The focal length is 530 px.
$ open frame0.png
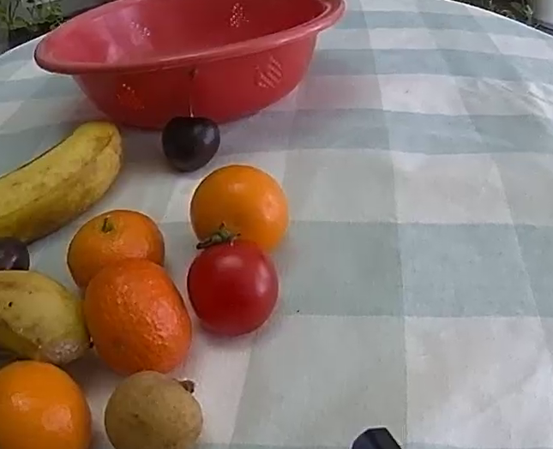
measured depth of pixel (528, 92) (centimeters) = 32.2
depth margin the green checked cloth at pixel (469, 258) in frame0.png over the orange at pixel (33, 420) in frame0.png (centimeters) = 7.7
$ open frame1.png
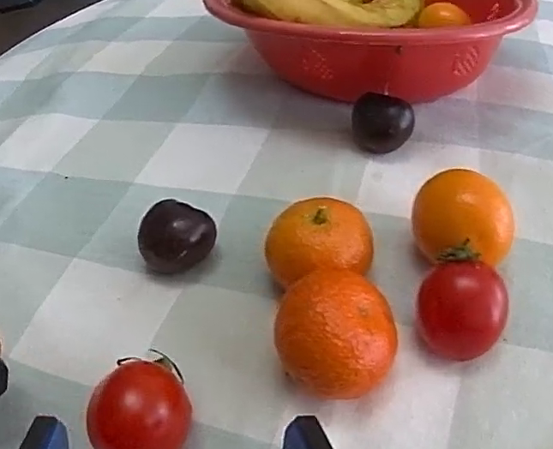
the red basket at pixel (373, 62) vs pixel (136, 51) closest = red basket at pixel (373, 62)
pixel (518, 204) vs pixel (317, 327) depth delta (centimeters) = 7.1
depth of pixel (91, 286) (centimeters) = 20.2
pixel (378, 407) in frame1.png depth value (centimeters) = 15.5
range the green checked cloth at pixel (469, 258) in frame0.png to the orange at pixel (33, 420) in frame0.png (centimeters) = 16.9
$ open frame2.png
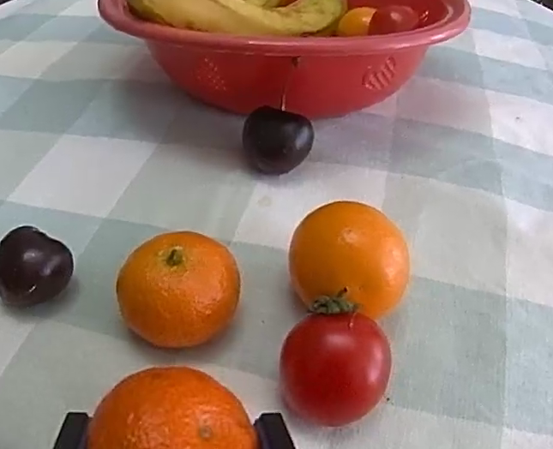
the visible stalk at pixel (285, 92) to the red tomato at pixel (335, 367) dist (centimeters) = 13.2
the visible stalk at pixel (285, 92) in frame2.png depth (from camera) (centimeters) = 22.5
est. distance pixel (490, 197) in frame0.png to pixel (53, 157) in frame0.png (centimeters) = 20.6
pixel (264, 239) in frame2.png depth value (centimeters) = 19.8
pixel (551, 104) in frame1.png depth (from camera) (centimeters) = 27.3
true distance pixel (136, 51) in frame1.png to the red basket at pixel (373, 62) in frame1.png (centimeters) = 20.4
